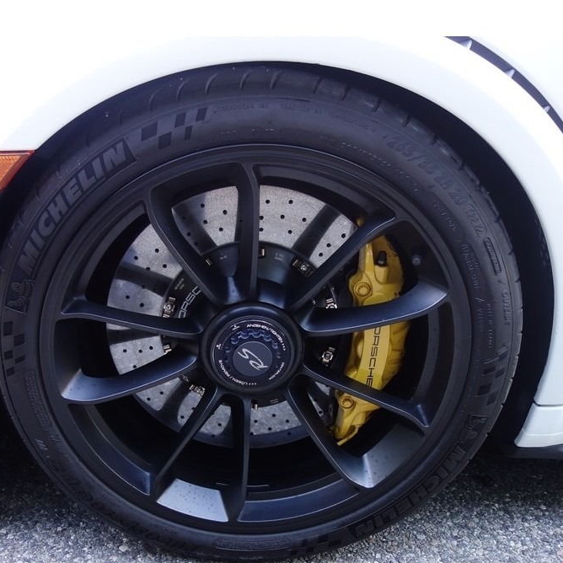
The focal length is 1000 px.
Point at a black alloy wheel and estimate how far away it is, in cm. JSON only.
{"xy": [255, 313], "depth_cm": 132.9}
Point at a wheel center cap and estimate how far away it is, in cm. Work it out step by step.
Pixel: (252, 354)
Edge pixels: (210, 354), (292, 353)
Span in pixels = sqrt((292 - 210)^2 + (354 - 353)^2) = 82 px
Physical span: about 11.0 cm
Distance = focal length * physical span / span in pixels = 1000 * 11.0 / 82 = 134.1 cm
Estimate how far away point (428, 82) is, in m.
1.18
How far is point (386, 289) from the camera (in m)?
1.39
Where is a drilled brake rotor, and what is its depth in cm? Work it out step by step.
Pixel: (177, 294)
Edge pixels: (157, 416), (283, 188)
Span in pixels = sqrt((283 - 157)^2 + (416 - 188)^2) = 260 px
Physical span: about 36.5 cm
Distance = focal length * physical span / span in pixels = 1000 * 36.5 / 260 = 140.4 cm
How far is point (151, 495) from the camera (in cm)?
141.9
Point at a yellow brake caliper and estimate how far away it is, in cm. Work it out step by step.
Pixel: (372, 342)
Edge pixels: (345, 442), (385, 238)
Span in pixels = sqrt((385 - 345)^2 + (442 - 238)^2) = 208 px
Physical span: about 29.7 cm
Distance = focal length * physical span / span in pixels = 1000 * 29.7 / 208 = 142.8 cm
